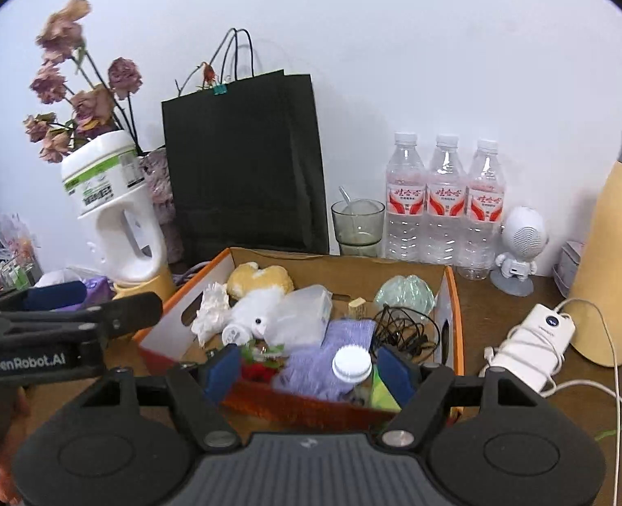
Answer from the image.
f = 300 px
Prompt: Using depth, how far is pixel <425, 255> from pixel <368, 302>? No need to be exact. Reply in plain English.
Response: The segment joining pixel <425, 255> and pixel <368, 302> has a length of 13 cm.

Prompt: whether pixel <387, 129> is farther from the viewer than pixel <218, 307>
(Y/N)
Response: Y.

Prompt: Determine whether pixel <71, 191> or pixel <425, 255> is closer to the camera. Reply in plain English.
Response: Measured from the camera, the closer of pixel <71, 191> and pixel <425, 255> is pixel <71, 191>.

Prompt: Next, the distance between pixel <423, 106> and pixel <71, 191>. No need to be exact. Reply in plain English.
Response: The direct distance between pixel <423, 106> and pixel <71, 191> works out to 52 cm.

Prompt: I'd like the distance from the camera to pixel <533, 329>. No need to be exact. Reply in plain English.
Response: From the lens, pixel <533, 329> is about 28 cm away.

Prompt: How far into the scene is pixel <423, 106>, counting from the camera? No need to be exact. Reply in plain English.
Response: Seen from the camera, pixel <423, 106> lies at a depth of 40 cm.

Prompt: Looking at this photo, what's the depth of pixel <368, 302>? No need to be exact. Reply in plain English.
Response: Pixel <368, 302> has a depth from the camera of 42 cm.

